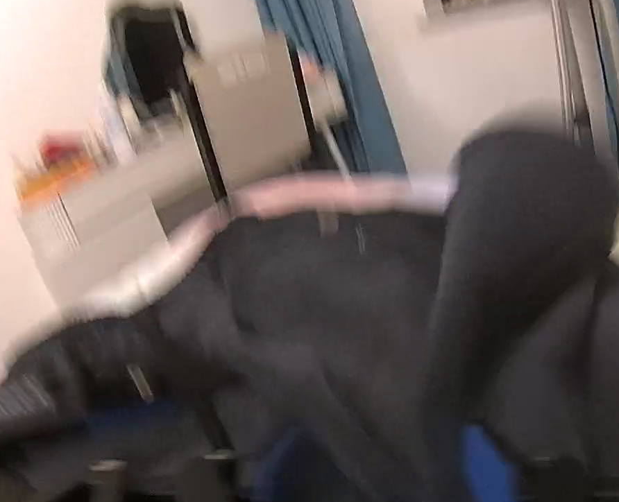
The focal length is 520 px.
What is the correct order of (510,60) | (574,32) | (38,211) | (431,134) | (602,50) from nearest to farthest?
(602,50), (574,32), (38,211), (510,60), (431,134)

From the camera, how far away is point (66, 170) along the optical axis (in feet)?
4.37

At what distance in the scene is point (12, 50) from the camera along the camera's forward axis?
4.612 ft

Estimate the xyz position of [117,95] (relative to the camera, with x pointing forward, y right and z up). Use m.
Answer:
(1.609, -0.655, 0.532)

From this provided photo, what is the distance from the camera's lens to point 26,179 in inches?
57.22

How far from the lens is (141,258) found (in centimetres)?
141.1

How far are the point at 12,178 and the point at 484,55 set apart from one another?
1540 millimetres

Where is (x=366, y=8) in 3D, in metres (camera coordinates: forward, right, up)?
(1.755, 0.181, 0.900)

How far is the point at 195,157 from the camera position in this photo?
1504mm

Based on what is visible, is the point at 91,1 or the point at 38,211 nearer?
the point at 38,211

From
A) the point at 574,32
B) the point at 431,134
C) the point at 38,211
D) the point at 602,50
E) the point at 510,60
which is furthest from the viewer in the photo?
the point at 431,134

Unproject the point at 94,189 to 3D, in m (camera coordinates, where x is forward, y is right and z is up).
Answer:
(1.321, -0.587, 0.178)

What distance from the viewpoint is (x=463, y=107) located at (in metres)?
1.66

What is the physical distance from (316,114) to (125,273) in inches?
33.49

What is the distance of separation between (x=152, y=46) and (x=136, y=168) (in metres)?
0.59

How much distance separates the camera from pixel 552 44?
1.31 m

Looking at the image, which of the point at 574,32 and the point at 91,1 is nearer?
the point at 574,32

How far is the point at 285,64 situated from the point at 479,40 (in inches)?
25.33

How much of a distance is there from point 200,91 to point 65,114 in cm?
66.0

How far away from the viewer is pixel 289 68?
52.74 inches

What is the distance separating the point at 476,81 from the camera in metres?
1.58

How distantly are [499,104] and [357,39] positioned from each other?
596 millimetres

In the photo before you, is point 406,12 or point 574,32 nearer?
point 574,32
